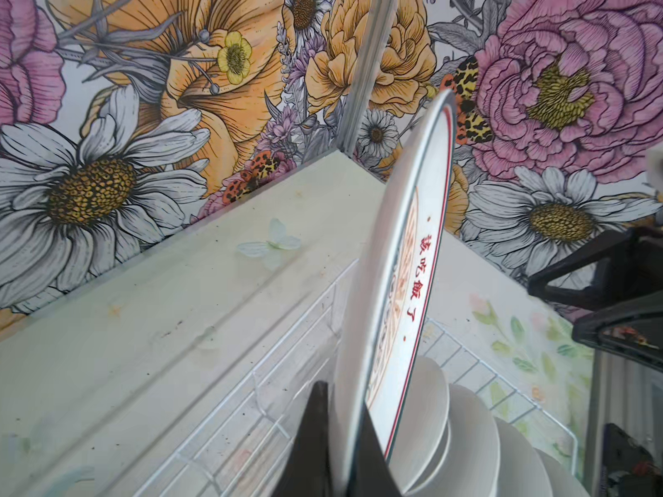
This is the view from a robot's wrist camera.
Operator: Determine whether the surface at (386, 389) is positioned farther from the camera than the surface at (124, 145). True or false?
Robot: False
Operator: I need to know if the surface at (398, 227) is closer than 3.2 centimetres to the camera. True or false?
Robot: False
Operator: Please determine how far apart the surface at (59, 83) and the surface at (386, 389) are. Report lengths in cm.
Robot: 40.0
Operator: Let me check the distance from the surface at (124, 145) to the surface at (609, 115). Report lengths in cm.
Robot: 72.3
